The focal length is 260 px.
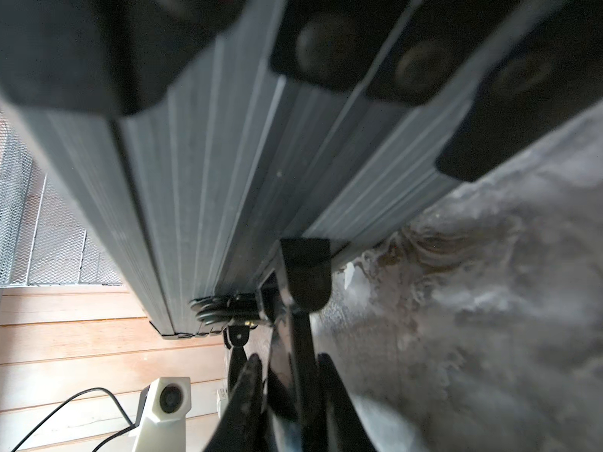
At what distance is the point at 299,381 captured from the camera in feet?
0.23

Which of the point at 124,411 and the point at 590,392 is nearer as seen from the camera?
the point at 590,392

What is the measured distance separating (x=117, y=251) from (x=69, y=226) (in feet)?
1.78

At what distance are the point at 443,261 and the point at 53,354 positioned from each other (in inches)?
27.80

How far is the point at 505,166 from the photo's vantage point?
0.06 m

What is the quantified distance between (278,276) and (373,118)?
51mm

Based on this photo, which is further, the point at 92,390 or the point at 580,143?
the point at 92,390

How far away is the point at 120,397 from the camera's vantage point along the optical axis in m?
0.51

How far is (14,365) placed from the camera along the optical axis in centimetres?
46.0

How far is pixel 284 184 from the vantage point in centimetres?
6.0

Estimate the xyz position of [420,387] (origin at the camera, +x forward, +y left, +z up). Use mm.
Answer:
(82, -37, -48)

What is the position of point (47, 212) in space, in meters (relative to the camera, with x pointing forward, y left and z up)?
(0.466, 0.484, 0.024)

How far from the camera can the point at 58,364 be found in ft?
1.59

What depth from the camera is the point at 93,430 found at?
0.48 metres

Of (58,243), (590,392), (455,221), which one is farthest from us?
(58,243)

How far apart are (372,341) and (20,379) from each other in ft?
2.29

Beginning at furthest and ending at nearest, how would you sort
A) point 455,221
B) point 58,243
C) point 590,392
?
point 58,243 → point 455,221 → point 590,392

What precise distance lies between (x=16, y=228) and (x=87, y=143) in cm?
66.4

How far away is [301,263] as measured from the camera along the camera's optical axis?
0.08 meters

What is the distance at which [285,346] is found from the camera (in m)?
0.08

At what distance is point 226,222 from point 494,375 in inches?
2.98

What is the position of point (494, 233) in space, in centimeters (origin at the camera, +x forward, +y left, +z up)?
(6.5, -4.7, -0.2)

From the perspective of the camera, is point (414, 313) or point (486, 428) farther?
point (414, 313)
